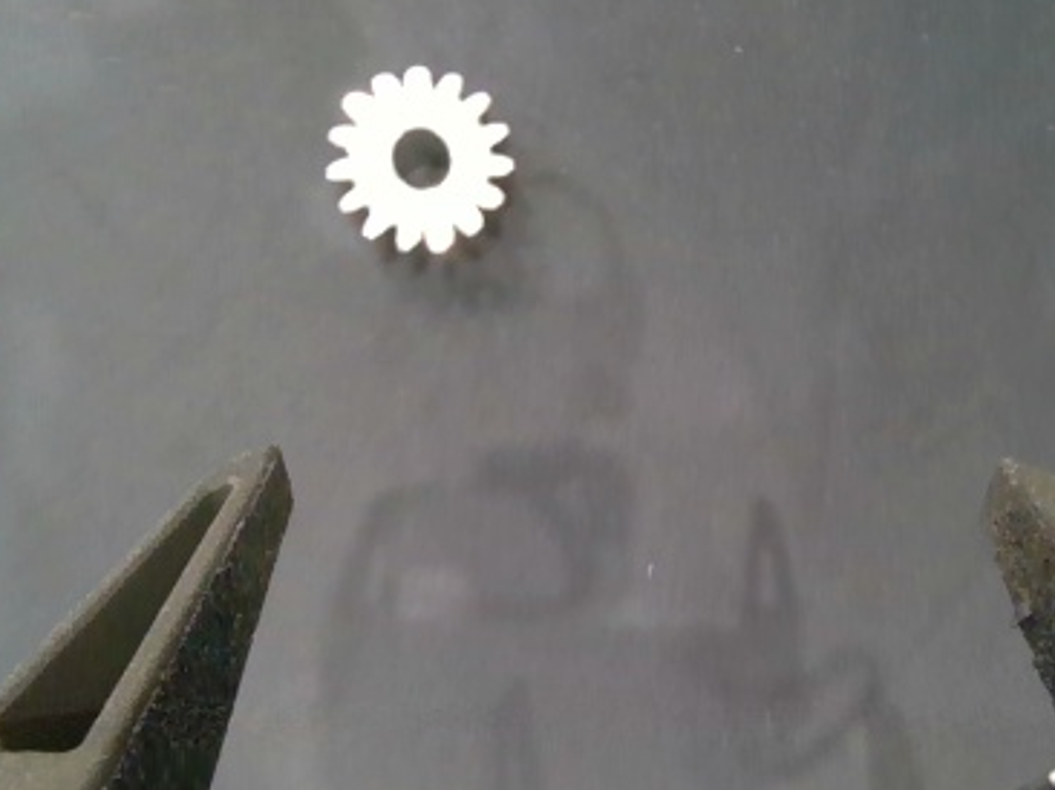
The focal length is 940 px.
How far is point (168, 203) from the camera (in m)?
0.239
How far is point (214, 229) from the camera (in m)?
0.240
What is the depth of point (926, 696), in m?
0.265
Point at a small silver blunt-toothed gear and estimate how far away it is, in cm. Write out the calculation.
Pixel: (422, 165)
Opposite edges: (419, 67), (419, 243)
Apparent span = 243 - 67 = 176 px
Actual span ~ 4.1 cm
Depth = focal length * actual span / apparent span = 940 * 4.1 / 176 = 21.9 cm
